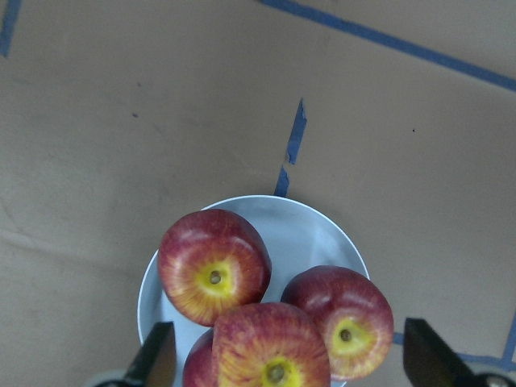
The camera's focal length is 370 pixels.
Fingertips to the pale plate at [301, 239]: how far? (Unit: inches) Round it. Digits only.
6
